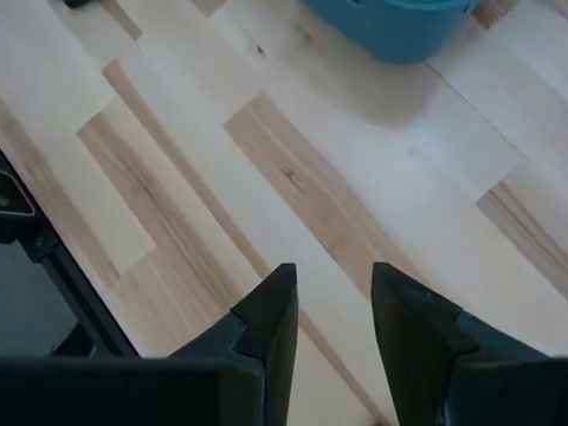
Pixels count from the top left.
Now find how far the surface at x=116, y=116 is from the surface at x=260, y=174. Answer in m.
Roughly 0.120 m
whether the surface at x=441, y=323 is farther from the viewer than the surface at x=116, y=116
Nope
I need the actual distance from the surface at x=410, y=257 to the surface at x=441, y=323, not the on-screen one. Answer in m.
Roughly 0.179 m
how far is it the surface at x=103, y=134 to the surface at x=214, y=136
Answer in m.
Roughly 0.086 m
